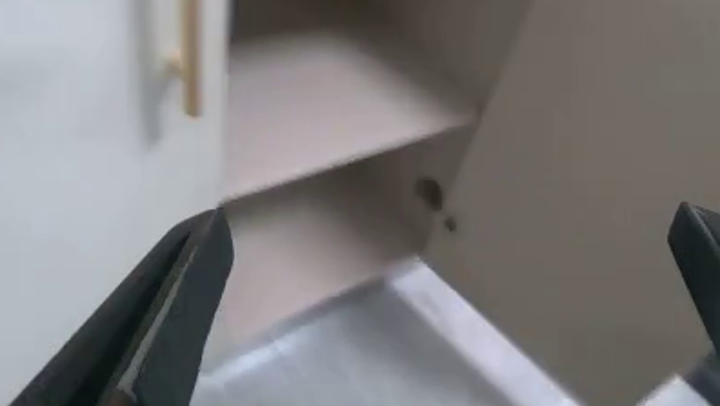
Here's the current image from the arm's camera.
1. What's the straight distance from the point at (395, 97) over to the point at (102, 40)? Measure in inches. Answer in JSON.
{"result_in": 17.0}
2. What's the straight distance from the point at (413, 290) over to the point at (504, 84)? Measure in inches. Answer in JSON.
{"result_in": 17.0}
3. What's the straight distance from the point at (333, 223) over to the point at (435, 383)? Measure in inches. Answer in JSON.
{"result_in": 11.9}
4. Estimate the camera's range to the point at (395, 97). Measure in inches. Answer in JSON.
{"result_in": 29.9}
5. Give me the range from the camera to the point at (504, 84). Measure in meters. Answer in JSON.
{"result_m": 0.719}
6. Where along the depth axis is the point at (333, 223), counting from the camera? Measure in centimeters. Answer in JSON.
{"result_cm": 95.3}
